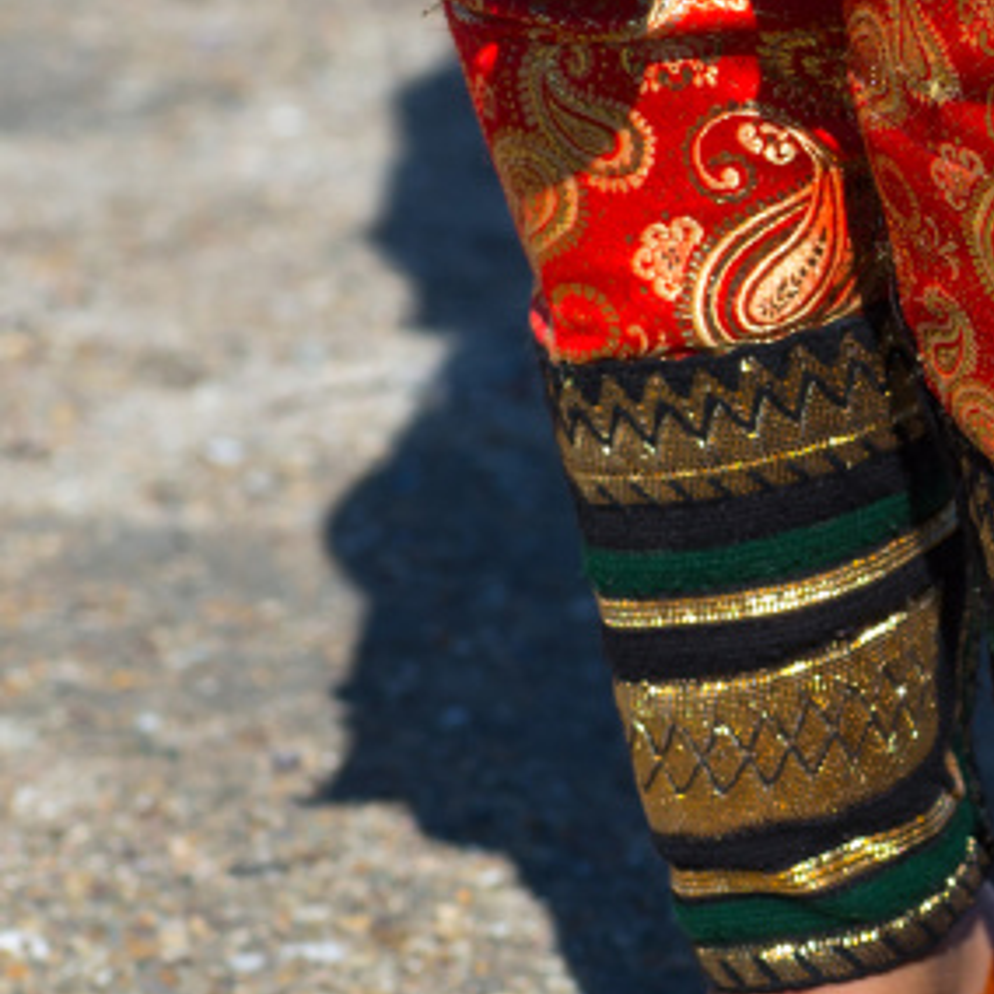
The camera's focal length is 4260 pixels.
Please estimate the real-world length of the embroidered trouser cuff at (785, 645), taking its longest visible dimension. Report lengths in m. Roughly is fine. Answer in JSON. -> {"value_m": 0.16}
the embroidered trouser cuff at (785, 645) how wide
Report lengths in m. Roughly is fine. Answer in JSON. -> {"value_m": 0.09}
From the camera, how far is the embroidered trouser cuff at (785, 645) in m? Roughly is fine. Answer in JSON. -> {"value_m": 1.09}
